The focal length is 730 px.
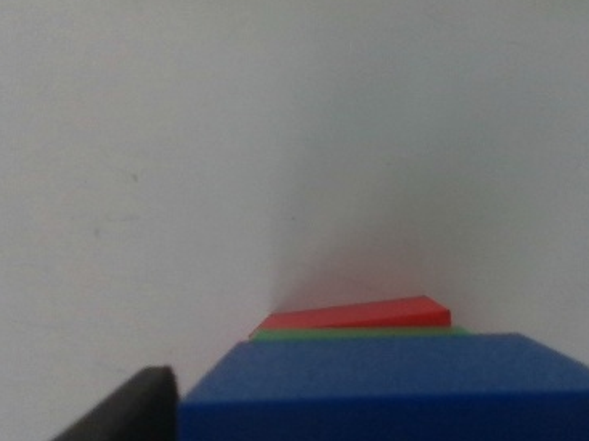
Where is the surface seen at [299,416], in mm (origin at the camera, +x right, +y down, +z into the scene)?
(1, 26, 97)

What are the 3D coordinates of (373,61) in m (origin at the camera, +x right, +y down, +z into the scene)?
(0.026, -0.052, 0.236)

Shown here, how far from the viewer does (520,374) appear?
11.9 centimetres

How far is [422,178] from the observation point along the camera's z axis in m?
0.235

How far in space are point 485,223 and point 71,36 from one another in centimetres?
14.4

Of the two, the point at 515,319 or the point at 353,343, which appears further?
the point at 515,319

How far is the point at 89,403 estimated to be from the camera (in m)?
0.234

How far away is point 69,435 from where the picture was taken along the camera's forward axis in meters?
0.098

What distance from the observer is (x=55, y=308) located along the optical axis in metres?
0.235

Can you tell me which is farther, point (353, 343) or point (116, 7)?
point (116, 7)

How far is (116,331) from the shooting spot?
0.767 feet

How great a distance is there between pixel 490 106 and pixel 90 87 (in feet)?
0.418

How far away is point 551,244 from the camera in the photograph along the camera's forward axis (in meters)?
0.232

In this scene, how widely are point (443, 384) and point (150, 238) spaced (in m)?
0.144

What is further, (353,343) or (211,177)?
(211,177)

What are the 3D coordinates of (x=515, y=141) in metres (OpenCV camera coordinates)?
(0.073, -0.026, 0.234)

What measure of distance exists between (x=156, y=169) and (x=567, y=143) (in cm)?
13.4

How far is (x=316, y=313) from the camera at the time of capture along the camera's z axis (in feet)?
0.750

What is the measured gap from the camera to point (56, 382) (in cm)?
23.5

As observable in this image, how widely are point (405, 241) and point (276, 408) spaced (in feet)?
0.469

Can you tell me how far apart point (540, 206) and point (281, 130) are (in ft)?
0.290
